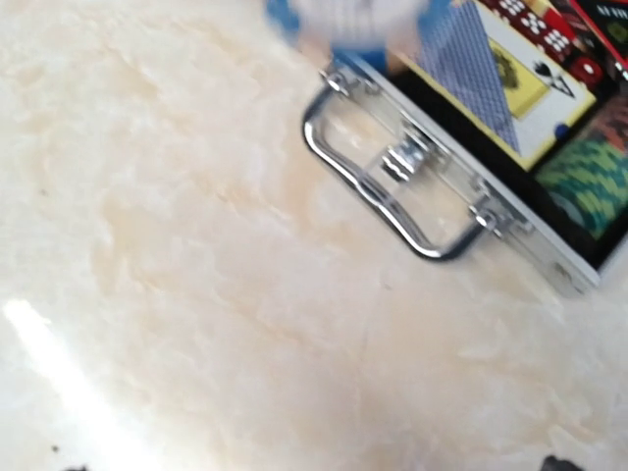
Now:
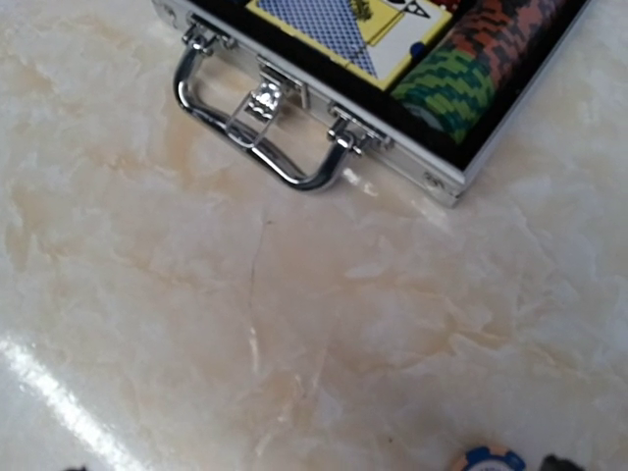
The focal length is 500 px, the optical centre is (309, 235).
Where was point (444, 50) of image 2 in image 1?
[595, 142]
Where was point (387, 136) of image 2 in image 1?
[528, 222]
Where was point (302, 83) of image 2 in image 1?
[448, 150]
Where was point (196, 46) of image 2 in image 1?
[335, 86]
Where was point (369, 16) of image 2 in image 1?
[516, 85]
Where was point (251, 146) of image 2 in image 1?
[380, 205]
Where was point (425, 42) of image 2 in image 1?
[569, 124]
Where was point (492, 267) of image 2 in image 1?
[597, 363]
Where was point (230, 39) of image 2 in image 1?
[373, 85]
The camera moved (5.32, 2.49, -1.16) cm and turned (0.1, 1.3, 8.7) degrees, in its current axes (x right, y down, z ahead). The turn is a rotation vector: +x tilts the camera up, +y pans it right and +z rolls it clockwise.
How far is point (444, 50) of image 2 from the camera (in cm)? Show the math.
Match in image 1: (595, 142)
Lens distortion: too large to triangulate
Estimated depth ≈ 22.0 cm
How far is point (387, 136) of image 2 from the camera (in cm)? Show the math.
Match in image 1: (528, 222)
Lens distortion: too large to triangulate
Estimated depth ≈ 21.9 cm
